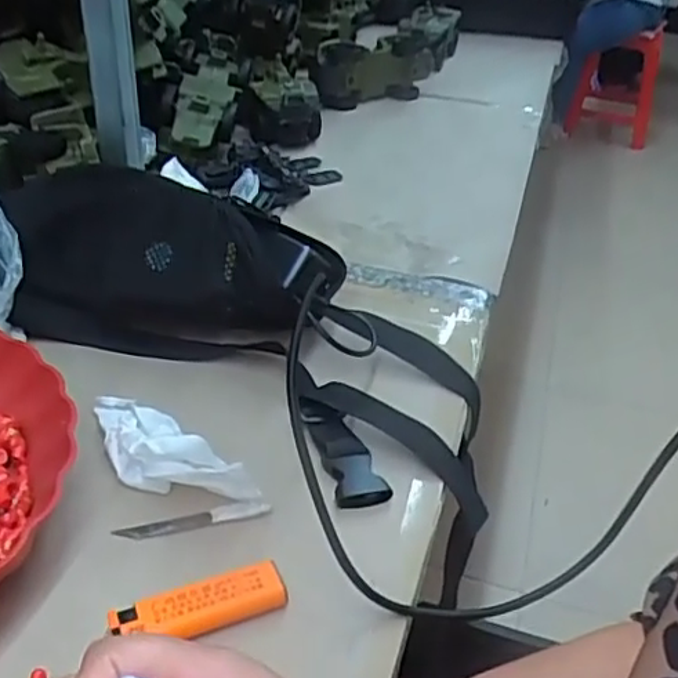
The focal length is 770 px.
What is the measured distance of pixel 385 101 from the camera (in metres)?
1.18

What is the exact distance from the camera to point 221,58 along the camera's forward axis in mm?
961

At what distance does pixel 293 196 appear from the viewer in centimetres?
81.5

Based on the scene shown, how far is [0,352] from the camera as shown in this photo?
0.45 m

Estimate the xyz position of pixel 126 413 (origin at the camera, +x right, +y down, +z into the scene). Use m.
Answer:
(-0.131, 0.046, 0.470)

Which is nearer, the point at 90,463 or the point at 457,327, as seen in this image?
the point at 90,463

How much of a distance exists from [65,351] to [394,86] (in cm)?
80.7

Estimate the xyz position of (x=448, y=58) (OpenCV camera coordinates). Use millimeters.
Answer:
(188, -483, 1333)

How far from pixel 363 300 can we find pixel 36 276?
25.1cm

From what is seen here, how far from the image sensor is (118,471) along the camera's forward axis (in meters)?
0.44

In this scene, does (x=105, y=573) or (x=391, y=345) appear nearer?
(x=105, y=573)

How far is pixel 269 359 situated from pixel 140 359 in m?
0.09

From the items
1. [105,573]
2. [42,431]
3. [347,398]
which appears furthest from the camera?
[347,398]

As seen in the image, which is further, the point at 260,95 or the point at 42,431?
the point at 260,95

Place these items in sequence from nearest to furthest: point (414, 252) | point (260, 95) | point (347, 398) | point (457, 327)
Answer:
point (347, 398) → point (457, 327) → point (414, 252) → point (260, 95)

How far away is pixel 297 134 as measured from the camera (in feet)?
3.13

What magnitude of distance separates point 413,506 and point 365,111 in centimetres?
83.1

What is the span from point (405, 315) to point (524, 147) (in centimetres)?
57.1

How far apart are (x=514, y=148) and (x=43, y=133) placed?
2.136 feet

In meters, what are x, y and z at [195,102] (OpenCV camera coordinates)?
(-0.163, -0.268, 0.872)

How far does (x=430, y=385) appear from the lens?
0.53m

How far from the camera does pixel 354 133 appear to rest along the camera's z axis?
108.3cm

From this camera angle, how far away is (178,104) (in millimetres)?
867
